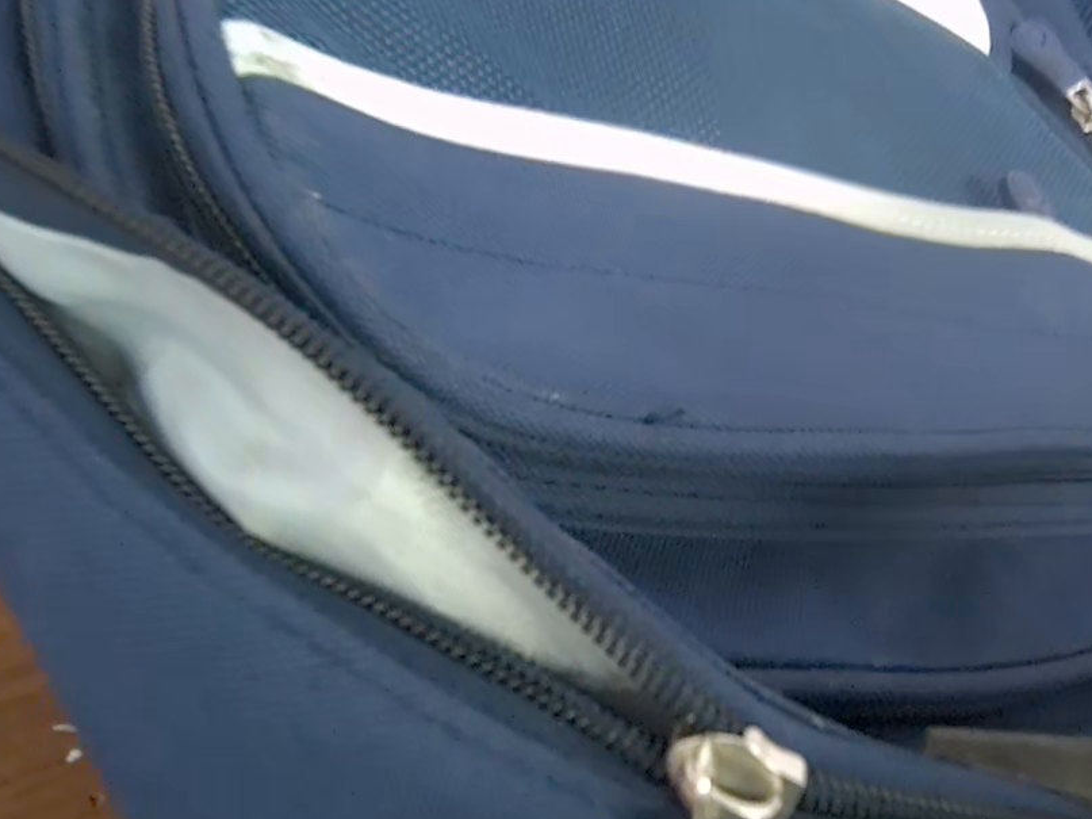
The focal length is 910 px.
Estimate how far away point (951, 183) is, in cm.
19.5
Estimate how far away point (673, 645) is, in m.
0.098
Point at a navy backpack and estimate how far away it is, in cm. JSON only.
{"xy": [582, 301], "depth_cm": 13.3}
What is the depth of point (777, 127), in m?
0.174
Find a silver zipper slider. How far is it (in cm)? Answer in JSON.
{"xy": [735, 775], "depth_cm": 9.4}
